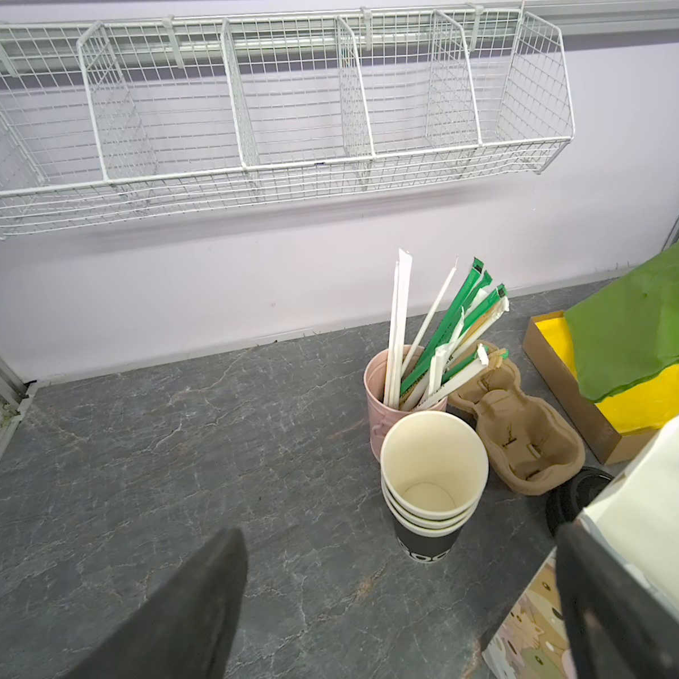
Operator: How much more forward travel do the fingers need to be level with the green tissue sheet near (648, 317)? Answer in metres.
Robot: Around 0.326 metres forward.
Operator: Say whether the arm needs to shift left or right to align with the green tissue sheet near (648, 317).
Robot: Going by the photo, right.
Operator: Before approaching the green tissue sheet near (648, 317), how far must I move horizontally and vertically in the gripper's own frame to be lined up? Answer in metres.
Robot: It's 0.291 metres right and 0.088 metres down in the gripper's frame.
